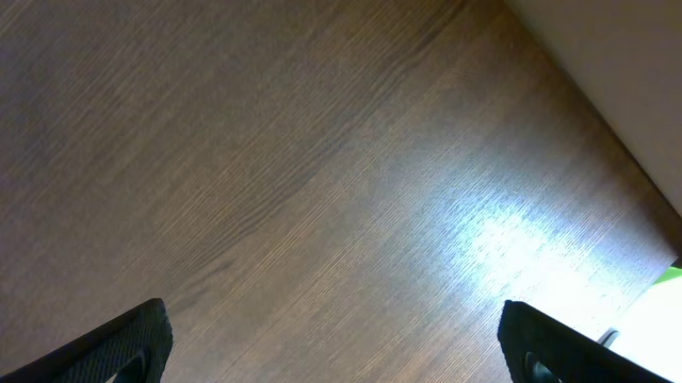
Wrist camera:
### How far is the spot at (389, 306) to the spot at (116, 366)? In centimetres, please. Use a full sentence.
The distance separating the spot at (389, 306) and the spot at (116, 366) is roughly 32.1 centimeters.

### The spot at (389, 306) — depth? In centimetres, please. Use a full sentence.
The spot at (389, 306) has a depth from the camera of 36.5 centimeters.

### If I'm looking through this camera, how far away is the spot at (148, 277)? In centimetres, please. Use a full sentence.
Seen from the camera, the spot at (148, 277) lies at a depth of 33.0 centimeters.

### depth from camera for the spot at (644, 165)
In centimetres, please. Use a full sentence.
The distance between the lens and the spot at (644, 165) is 36.9 centimeters.

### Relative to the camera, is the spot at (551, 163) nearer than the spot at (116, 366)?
No

